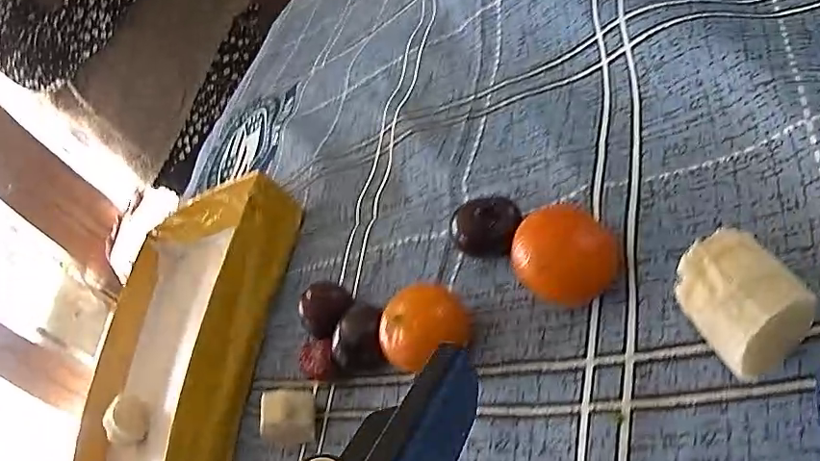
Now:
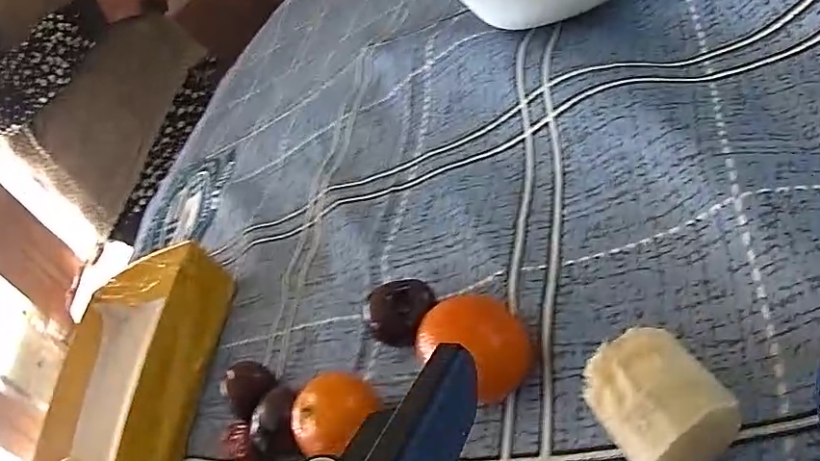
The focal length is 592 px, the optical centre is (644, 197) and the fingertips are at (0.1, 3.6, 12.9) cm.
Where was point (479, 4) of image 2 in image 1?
out of view
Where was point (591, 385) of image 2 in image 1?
[682, 280]
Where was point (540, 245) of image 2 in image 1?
[621, 163]
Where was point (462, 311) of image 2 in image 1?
[549, 222]
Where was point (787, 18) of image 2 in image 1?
out of view
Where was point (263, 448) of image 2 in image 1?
[343, 363]
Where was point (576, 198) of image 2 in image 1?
[655, 121]
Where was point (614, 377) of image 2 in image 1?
[705, 271]
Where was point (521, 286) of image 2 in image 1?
[604, 199]
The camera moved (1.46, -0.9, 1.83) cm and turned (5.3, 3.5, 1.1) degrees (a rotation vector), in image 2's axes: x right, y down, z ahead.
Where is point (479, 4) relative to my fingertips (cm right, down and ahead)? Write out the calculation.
In image 1: out of view, so can't triangulate
Depth ≈ 27.3 cm
Right of the camera ≈ -8.1 cm
Down from the camera ≈ -9.5 cm
From the fingertips = (right, down, depth) − fingertips = (-8.1, -9.5, 27.3) − (0.1, 3.6, 12.9) = (-8.2, -13.1, 14.4) cm
Between the fingers? no
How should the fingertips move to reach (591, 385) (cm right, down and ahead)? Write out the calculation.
In image 1: (682, 280)
Lens distortion: small
With the camera's turn undone = (682, 280) rotated by (-5.3, -3.5, -1.1) degrees = (648, 336)
Shift in x = 648 − 591 = 57 px
Pixels from centre = 648 − 644 = 4 px
Depth = (focal length × move right − pixels from centre × move ahead) ÷ shift = (592 × 1.46 − 4 × 1.83) ÷ 57 = (864.32 − 7.32) ÷ 57 = 857 ÷ 57 = 15.0 cm
Right of the camera = (x − centre x) × depth ÷ focal length = (591 − 644) × 15.0 ÷ 592 = -1.3 cm
Down from the camera = (y − centre y) × depth ÷ focal length = (385 − 197) × 15.0 ÷ 592 = 4.8 cm
From the fingertips = (right, down, depth) − fingertips = (-1.3, 4.8, 15.0) − (0.1, 3.6, 12.9) = (-1.4, 1.2, 2.1) cm
Between the fingers? no
